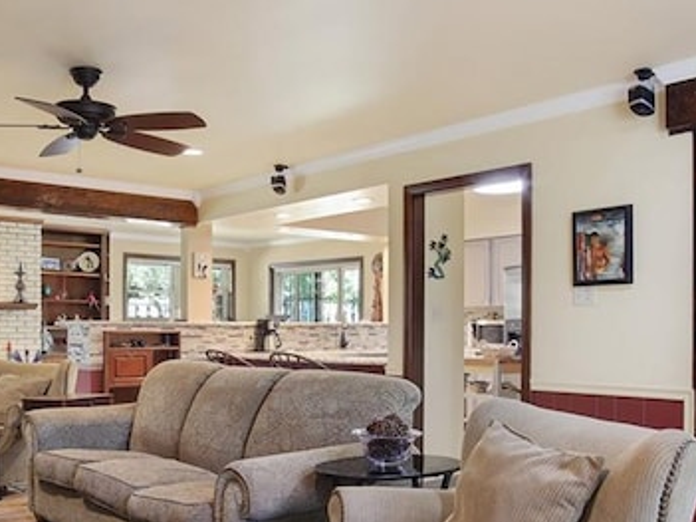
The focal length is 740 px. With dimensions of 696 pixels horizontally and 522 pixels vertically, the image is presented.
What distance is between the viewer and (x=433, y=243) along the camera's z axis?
5707mm

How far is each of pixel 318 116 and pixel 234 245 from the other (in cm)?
742

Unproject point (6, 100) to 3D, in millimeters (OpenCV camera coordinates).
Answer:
(-2013, -947, 4309)

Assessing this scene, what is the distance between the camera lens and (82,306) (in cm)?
996

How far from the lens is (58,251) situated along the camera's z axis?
32.3 ft

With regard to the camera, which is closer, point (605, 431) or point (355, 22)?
point (605, 431)

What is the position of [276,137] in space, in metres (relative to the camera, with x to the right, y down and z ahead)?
(-0.52, -0.87, 5.40)

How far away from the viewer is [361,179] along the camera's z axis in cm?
585

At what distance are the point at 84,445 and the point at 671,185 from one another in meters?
3.40

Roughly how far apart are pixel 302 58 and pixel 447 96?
106 cm

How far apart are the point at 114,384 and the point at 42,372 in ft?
7.24

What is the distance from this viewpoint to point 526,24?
11.4 ft

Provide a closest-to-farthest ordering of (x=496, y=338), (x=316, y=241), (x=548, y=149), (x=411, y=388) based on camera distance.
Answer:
(x=411, y=388), (x=548, y=149), (x=496, y=338), (x=316, y=241)

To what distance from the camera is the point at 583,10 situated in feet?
11.0

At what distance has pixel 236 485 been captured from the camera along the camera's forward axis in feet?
8.56

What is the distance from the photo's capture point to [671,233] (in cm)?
406

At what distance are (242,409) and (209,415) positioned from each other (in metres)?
0.24

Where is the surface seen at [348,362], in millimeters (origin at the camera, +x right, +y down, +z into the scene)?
(-7, 880, 6425)

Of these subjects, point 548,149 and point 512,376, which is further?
point 512,376

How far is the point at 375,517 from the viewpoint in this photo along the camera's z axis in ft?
7.28

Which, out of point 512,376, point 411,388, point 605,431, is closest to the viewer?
point 605,431

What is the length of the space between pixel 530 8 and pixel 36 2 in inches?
80.8

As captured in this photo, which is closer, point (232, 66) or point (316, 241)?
point (232, 66)
